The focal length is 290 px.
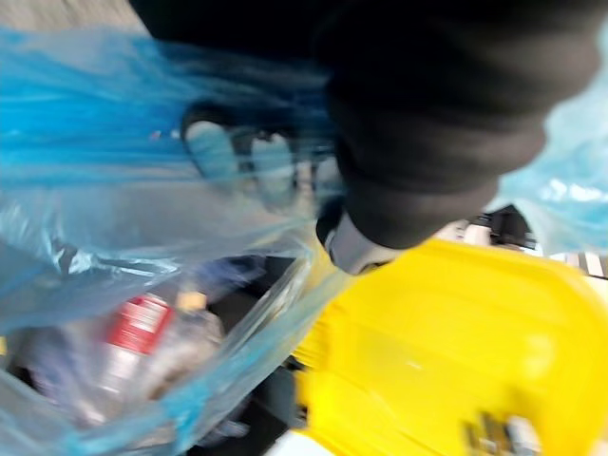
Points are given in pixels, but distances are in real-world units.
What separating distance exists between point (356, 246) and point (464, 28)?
5.8cm

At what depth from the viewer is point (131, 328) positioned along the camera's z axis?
0.320m

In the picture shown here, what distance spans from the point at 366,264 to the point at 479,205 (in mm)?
42

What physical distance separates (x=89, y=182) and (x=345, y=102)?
145 millimetres

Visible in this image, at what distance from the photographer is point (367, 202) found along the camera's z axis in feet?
0.218

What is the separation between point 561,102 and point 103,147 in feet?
0.482

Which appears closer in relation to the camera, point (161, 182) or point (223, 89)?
point (223, 89)

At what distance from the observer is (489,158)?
50 mm

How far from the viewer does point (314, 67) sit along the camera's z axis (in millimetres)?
74

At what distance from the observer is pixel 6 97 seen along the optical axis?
0.333ft

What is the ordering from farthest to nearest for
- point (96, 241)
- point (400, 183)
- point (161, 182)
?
point (96, 241), point (161, 182), point (400, 183)

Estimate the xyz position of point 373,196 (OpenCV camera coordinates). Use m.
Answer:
(0.014, -0.009, 0.064)

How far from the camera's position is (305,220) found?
110 mm

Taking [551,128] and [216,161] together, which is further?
[551,128]

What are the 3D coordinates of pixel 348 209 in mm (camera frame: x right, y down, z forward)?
(9, -7, 77)

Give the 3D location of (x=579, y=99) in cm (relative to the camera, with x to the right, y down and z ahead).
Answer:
(14.3, -7.3, 15.4)

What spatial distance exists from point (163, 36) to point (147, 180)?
0.079 meters

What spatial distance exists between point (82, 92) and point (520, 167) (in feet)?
0.432

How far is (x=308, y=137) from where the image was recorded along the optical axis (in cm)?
8.9

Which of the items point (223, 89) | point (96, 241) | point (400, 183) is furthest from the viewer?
point (96, 241)

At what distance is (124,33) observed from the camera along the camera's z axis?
0.274ft

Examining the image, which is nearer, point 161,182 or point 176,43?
point 176,43

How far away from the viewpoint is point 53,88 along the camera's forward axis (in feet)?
0.325
